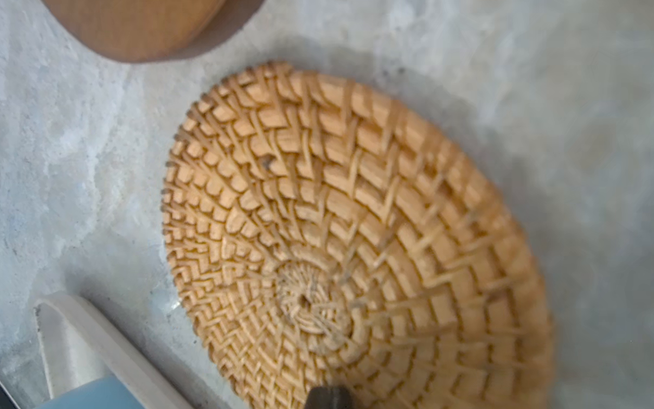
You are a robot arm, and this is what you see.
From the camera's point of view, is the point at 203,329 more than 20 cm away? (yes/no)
no

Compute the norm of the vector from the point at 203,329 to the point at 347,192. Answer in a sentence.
I get 8 cm.

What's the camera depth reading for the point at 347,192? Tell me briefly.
Somewhere near 7 cm.

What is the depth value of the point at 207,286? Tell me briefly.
Roughly 11 cm.

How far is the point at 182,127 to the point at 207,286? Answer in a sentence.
It's about 4 cm.

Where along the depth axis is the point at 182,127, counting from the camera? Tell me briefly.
Close to 9 cm.

